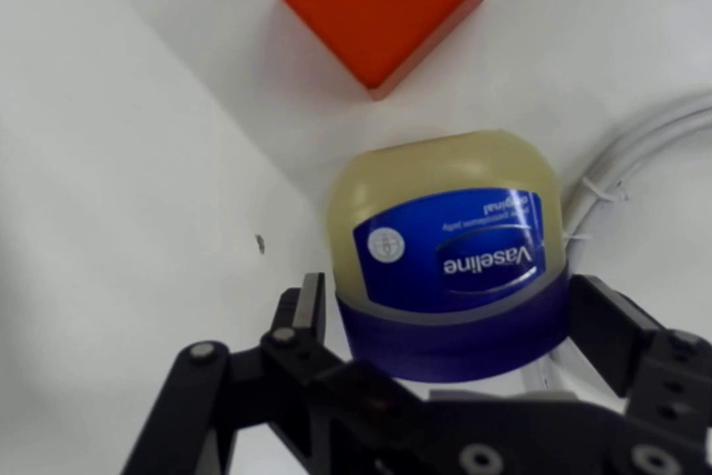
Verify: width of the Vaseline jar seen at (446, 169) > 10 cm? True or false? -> False
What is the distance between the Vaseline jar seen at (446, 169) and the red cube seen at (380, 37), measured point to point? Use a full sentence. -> Measured point to point, the Vaseline jar seen at (446, 169) and the red cube seen at (380, 37) are 3.9 cm apart.
